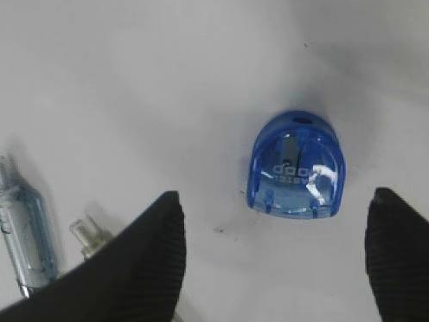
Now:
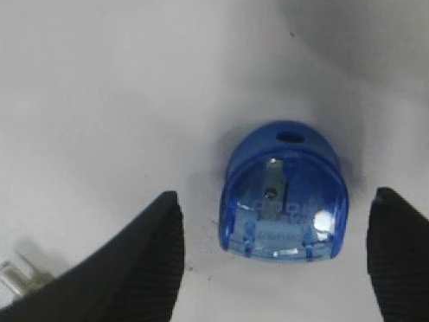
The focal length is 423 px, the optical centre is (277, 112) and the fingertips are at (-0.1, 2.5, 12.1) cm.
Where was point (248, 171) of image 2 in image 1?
[270, 144]
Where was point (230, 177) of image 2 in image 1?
[256, 148]
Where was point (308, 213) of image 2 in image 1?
[314, 177]
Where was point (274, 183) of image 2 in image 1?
[289, 153]
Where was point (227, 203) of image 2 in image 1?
[255, 168]
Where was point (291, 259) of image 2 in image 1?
[301, 215]
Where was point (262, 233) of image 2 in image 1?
[279, 193]
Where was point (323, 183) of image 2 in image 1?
[326, 154]
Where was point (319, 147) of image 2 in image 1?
[323, 127]
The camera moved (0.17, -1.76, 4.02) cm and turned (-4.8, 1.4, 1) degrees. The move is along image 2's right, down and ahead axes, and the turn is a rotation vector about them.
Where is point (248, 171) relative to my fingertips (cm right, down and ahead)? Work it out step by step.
Match in image 1: (270, 144)
Lens distortion: small
Without the rotation = (270, 144) rotated by (4.8, -1.4, -1) degrees = (260, 109)
Parallax in y = 109 - 171 = -62 px
Pixels from centre = 109 - 112 = -3 px
Depth = (focal length × move down - pixels from centre × move ahead) / parallax = (423 × (-1.76) - (-3) × 4.02) / (-62) = (-744.48 - (-12.06)) / (-62) = -732.42 / (-62) = 11.8 cm
Right of the camera = (x - centre x) × depth / focal length = (248 - 277) × 11.8 / 423 = -0.8 cm
Down from the camera = (y - centre y) × depth / focal length = (171 - 112) × 11.8 / 423 = 1.6 cm
From the fingertips = (right, down, depth) - fingertips = (-0.8, 1.6, 11.8) - (-0.1, 2.5, 12.1) = (-0.7, -0.9, -0.3) cm
Between the fingers? yes
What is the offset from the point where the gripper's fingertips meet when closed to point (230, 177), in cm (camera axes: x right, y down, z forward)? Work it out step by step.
Match in image 1: (256, 148)
Lens distortion: small
Without the rotation = (256, 148) rotated by (4.8, -1.4, -1) degrees = (246, 113)
Parallax in y = 113 - 177 = -64 px
Pixels from centre = 113 - 112 = 1 px
Depth = (focal length × move down - pixels from centre × move ahead) / parallax = (423 × (-1.76) - 1 × 4.02) / (-64) = (-744.48 - 4.02) / (-64) = -748.5 / (-64) = 11.7 cm
Right of the camera = (x - centre x) × depth / focal length = (230 - 277) × 11.7 / 423 = -1.3 cm
Down from the camera = (y - centre y) × depth / focal length = (177 - 112) × 11.7 / 423 = 1.8 cm
From the fingertips = (right, down, depth) - fingertips = (-1.3, 1.8, 11.7) - (-0.1, 2.5, 12.1) = (-1.2, -0.7, -0.4) cm
Between the fingers? yes
